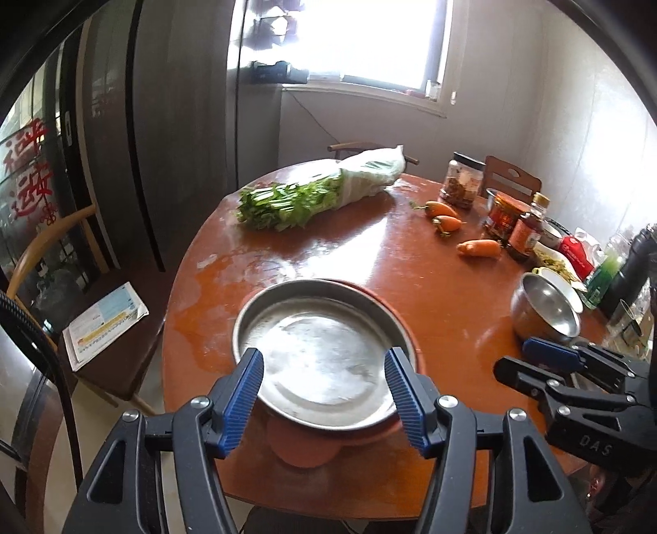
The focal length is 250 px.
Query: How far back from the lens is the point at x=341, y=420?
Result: 15.1 centimetres or so.
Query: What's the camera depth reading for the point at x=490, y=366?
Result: Roughly 22.7 centimetres from the viewpoint.
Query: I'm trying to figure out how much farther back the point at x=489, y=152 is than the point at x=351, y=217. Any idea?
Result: The point at x=489, y=152 is farther by 70.1 centimetres.
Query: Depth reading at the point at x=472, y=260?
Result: Its depth is about 38.2 centimetres.
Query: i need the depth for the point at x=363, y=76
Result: 101.7 centimetres or so.
